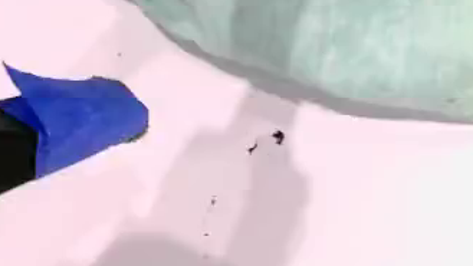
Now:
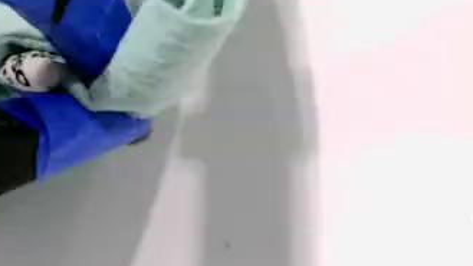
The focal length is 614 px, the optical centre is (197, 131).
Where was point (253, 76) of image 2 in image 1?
out of view
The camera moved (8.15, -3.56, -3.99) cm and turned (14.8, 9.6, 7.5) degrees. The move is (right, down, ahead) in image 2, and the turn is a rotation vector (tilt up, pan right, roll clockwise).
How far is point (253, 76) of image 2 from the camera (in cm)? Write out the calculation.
Match in image 1: out of view, so can't triangulate
Estimated depth ≈ 14.0 cm
